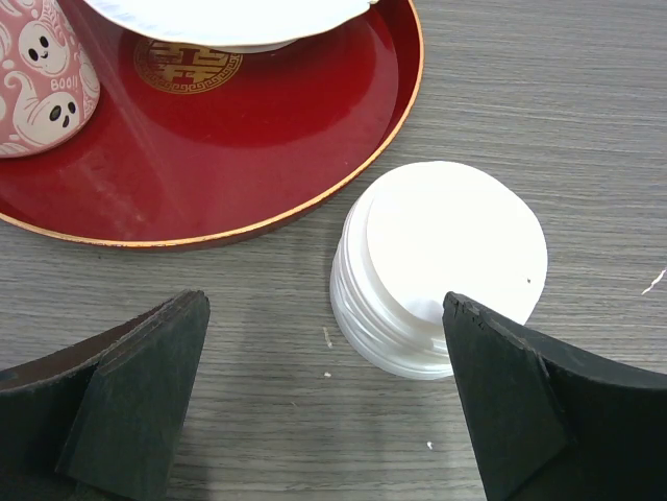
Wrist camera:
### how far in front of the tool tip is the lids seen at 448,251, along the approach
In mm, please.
around 31 mm

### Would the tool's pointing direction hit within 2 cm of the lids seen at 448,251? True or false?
false

